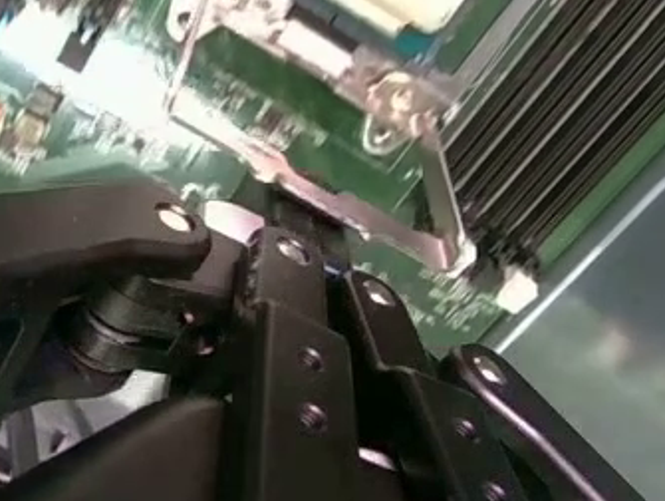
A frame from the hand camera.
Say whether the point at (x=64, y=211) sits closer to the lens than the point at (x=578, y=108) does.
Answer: Yes
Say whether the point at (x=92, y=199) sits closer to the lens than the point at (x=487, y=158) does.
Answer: Yes
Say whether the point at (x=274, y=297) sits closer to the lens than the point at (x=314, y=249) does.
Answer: Yes
